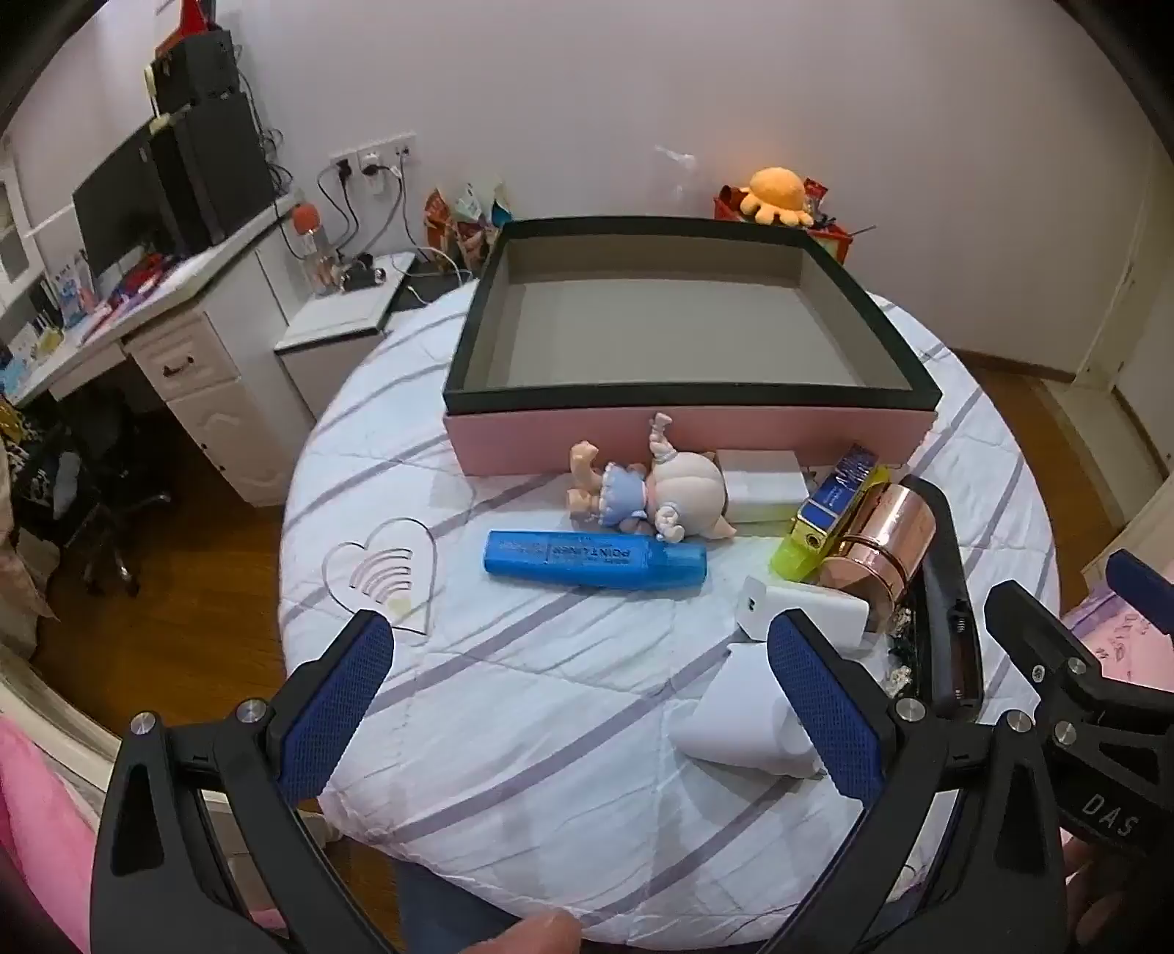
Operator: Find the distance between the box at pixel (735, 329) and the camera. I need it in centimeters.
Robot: 32.5 cm
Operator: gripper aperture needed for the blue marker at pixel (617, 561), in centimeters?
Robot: 2.4 cm
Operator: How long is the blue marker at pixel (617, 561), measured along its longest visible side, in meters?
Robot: 0.103 m
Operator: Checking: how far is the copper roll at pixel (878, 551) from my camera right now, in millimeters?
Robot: 166 mm
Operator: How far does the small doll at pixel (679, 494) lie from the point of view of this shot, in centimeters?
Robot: 20.4 cm
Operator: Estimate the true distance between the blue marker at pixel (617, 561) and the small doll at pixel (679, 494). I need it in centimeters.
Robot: 4.1 cm
